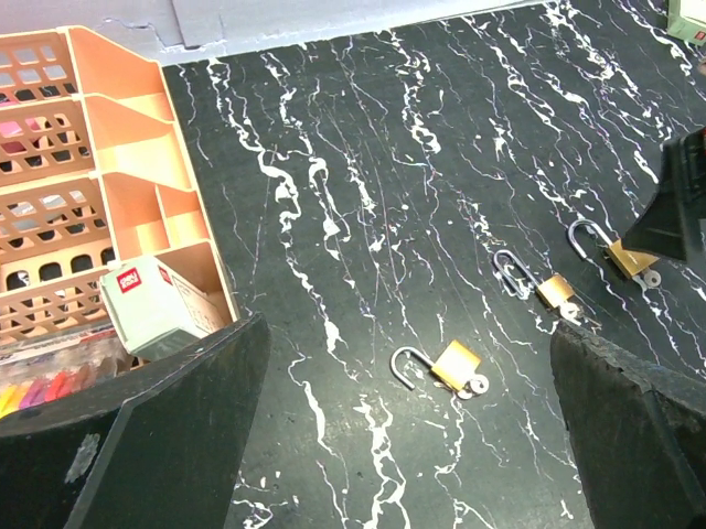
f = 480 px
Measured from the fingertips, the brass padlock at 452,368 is 28 cm away.
